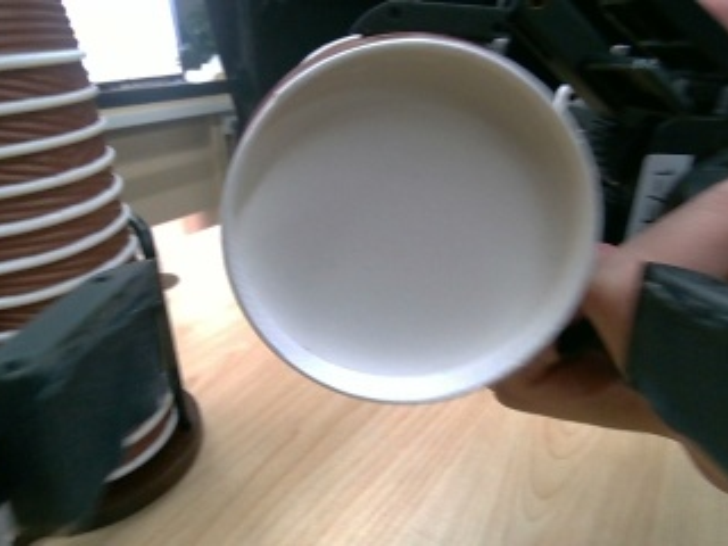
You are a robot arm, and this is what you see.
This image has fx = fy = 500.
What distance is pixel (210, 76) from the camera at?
Approximately 2093 millimetres
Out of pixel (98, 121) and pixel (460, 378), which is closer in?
Pixel (460, 378)
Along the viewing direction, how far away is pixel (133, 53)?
Approximately 1870 millimetres
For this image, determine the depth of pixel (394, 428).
Approximately 285 millimetres
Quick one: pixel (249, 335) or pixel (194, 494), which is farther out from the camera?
Pixel (249, 335)
